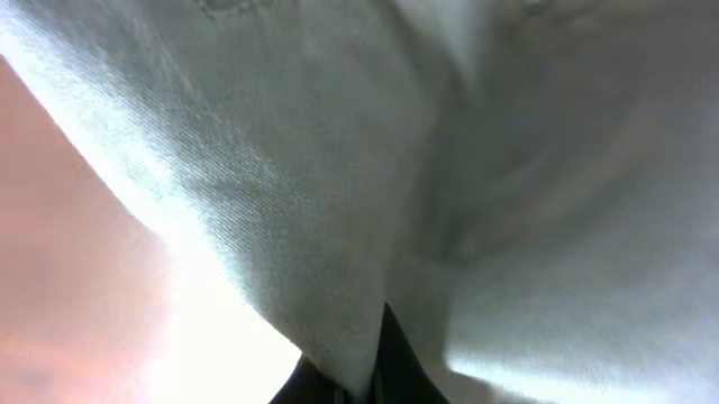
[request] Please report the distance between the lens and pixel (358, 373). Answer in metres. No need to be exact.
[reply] about 0.06 m
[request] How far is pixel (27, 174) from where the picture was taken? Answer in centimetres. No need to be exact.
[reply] about 14 cm
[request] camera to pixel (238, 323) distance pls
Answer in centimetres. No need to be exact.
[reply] about 16 cm
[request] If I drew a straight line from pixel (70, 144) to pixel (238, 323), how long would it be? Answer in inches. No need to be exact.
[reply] about 4 in
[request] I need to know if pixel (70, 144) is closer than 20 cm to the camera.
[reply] yes
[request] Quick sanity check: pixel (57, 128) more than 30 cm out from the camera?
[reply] no
